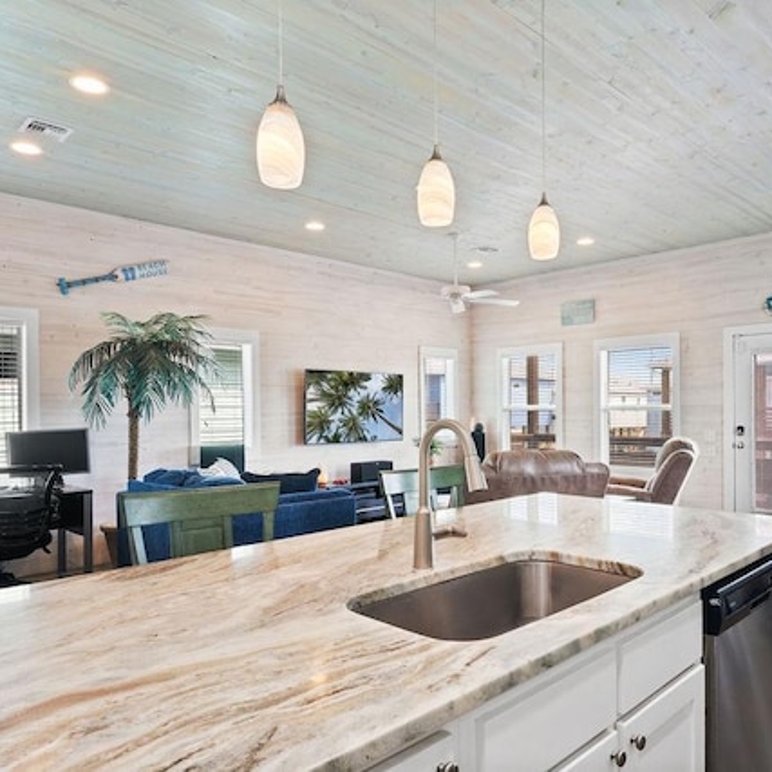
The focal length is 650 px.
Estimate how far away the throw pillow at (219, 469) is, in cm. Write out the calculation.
Endpoints: (198, 471), (240, 474)
True span: about 36.6 cm
Apparent span = sqrt((240 - 198)^2 + (474 - 471)^2) = 42 px
Depth = focal length * true span / apparent span = 650 * 36.6 / 42 = 566.4 cm
